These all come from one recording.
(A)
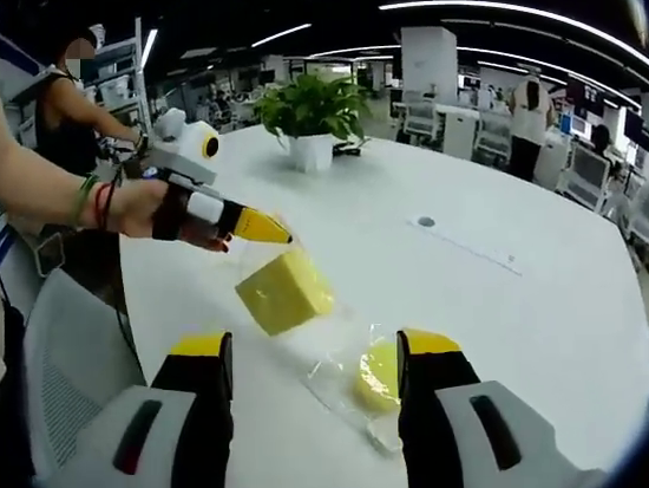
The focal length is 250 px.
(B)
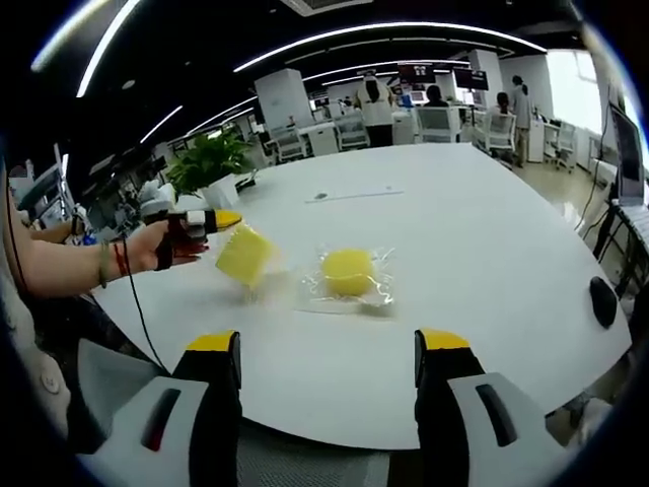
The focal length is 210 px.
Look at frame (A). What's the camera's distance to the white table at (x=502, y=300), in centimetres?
33.0
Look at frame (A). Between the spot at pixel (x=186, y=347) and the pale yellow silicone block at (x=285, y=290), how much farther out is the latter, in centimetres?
14.2
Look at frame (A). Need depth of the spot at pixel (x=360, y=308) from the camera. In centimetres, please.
35.7
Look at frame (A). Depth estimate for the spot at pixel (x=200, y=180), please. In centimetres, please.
25.0
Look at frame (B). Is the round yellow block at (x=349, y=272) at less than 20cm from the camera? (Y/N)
N
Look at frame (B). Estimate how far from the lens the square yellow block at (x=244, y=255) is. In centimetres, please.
34.8
